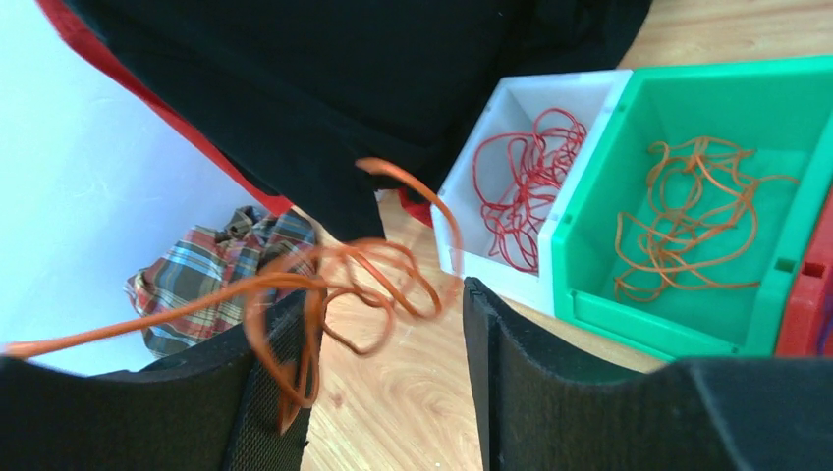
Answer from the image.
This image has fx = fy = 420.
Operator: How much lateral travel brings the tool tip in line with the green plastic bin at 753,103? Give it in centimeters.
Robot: 22 to the right
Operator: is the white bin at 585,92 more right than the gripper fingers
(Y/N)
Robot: Y
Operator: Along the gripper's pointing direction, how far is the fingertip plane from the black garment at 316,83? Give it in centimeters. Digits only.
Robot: 22
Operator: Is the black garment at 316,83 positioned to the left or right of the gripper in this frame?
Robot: left
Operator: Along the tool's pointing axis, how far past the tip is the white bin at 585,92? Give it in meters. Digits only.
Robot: 0.22
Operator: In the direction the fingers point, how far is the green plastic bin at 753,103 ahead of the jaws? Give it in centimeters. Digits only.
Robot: 15
